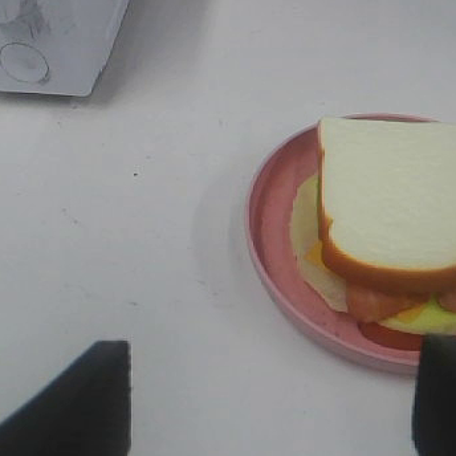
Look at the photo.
Please report the left/right offset of the small cream-bread sandwich at [402, 206] from the gripper. (Unit: cm)

right 8.5

Teleop check — nudging the hand 60 cm forward, would it still be short of the small cream-bread sandwich at [402, 206]?

Nope.

